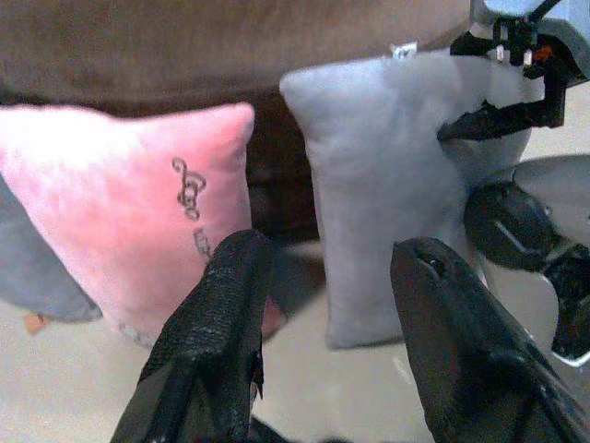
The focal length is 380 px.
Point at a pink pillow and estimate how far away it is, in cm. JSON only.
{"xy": [134, 200], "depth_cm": 34.3}
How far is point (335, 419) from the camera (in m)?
0.525
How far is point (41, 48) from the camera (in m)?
0.378
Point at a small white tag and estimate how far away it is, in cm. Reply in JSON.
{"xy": [404, 51], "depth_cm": 32.1}
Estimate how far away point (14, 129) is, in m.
0.353
